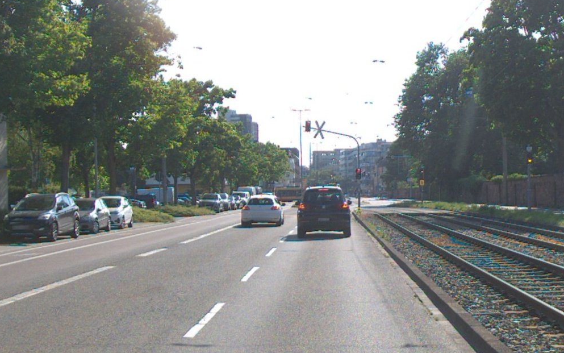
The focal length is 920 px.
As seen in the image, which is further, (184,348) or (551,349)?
(184,348)

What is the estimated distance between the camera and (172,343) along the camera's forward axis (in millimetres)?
9102

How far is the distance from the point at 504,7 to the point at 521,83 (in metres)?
6.16

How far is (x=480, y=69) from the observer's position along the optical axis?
55.2 m

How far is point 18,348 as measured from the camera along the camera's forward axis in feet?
29.2

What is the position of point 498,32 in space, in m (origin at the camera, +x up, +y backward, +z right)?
(8.24, -54.59, 13.01)

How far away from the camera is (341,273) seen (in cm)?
1629

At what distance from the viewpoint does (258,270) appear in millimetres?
16981

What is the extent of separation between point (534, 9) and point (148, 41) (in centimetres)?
2541

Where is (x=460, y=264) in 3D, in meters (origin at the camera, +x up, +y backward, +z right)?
(-1.65, -17.73, 3.49)

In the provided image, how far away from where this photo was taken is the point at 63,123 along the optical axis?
4424 centimetres

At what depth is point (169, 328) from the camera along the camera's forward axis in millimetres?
10021

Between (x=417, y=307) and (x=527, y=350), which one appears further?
(x=417, y=307)

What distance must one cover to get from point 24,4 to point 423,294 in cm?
2788

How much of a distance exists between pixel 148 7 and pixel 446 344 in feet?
130

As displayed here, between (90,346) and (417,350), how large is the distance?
319 centimetres

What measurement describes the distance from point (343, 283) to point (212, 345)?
572cm

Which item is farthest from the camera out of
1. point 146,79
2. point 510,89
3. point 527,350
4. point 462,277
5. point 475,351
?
point 510,89

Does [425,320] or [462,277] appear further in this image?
[462,277]

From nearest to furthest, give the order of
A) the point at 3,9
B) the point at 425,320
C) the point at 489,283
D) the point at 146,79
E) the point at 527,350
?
the point at 527,350, the point at 425,320, the point at 489,283, the point at 3,9, the point at 146,79

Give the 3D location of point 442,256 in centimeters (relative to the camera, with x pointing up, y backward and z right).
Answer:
(-167, -2002, 355)

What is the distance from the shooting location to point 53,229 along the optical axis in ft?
111

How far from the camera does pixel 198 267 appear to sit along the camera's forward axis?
57.8 ft
